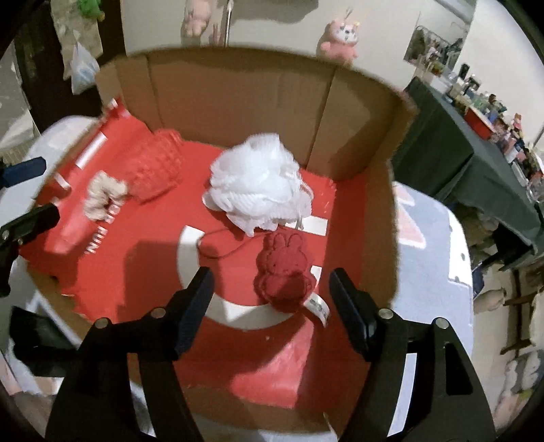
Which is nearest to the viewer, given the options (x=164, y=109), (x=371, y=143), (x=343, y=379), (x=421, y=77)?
(x=343, y=379)

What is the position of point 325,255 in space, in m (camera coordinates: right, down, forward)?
(0.054, 0.037, 0.197)

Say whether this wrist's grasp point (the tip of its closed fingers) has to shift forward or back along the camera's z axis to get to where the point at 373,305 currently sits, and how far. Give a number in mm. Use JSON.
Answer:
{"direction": "back", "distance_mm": 52}

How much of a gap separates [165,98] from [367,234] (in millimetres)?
296

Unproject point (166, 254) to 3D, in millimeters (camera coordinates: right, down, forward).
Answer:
(-97, 35, 178)

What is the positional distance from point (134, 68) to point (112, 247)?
23.9 cm

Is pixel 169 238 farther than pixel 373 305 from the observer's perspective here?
Yes

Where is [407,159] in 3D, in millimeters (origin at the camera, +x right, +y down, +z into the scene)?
(619, -260, 773)

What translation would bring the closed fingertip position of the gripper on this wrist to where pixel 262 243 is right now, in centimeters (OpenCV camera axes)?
(-0.8, -1.2, 6.7)

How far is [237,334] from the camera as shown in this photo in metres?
0.15

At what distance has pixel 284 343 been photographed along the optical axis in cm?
15.0

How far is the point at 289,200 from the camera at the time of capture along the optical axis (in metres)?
0.18

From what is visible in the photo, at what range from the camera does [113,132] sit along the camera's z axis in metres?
0.22

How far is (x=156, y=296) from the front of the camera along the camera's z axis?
6.15 inches

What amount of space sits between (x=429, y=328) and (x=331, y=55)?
1089mm

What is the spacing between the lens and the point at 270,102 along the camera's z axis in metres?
0.21

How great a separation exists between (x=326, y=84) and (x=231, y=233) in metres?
0.18

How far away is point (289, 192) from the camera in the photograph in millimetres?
181

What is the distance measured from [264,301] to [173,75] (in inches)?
10.86

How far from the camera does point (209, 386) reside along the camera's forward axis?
12.2 centimetres

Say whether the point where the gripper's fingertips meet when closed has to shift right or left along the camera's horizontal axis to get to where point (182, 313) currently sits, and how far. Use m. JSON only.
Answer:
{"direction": "left", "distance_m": 0.036}

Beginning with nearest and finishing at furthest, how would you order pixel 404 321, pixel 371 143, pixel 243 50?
pixel 404 321 → pixel 243 50 → pixel 371 143

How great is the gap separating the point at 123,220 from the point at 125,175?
51mm

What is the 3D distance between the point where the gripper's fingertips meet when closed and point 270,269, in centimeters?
3.4

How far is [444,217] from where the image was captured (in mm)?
247

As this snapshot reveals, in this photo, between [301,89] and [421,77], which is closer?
[301,89]
